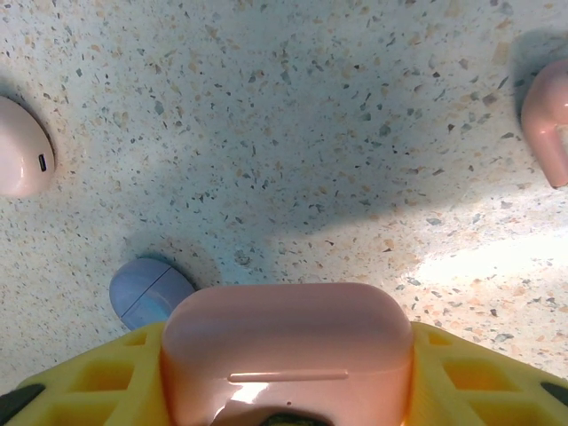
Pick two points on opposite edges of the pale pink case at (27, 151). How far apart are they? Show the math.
Physical size ≈ 4.0 cm
Opposite edges: (27, 111), (27, 195)
Size in the image = 195 - 111 = 84 px
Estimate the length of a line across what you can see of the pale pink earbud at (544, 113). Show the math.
Physical size ≈ 2.8 cm
Opposite edges: (544, 67), (544, 174)
Size in the image = 174 - 67 = 107 px
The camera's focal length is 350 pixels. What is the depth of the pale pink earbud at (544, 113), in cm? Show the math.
Distance from the camera = focal length * physical size / size in the image = 350 * 2.8 / 107 = 9.2 cm
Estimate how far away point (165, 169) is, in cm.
14.8
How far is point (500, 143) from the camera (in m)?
0.099
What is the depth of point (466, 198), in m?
0.109
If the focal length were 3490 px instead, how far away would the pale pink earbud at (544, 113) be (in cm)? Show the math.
Distance from the camera = focal length * physical size / size in the image = 3490 * 2.8 / 107 = 91.3 cm
